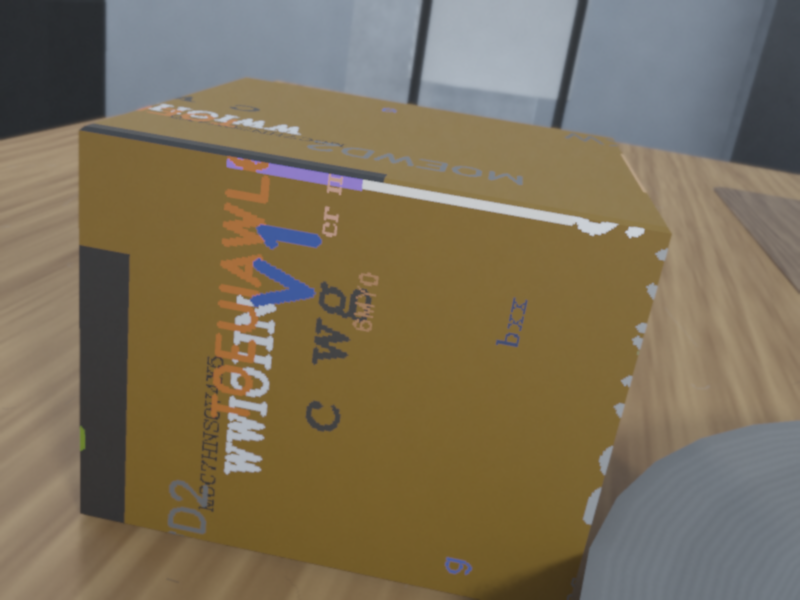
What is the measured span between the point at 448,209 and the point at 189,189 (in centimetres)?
4.7

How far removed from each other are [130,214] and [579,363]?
87 millimetres

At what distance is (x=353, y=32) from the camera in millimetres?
2425

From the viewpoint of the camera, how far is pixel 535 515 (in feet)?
0.53

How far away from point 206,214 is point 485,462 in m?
0.07

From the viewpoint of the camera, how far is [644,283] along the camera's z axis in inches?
5.56

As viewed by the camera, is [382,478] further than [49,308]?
No

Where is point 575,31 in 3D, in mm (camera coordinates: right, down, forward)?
(434, -665, 2012)

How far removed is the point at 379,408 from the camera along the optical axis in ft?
0.52

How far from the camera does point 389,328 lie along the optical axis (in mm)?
151

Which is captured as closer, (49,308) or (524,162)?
(524,162)

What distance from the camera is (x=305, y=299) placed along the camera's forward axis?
151 mm

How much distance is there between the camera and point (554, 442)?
0.507 ft

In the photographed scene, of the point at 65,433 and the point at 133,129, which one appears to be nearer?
the point at 133,129

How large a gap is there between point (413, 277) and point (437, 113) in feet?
0.28

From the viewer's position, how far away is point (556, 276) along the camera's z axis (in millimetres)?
143

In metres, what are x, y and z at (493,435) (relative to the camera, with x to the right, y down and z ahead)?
(0.018, 0.026, 0.156)
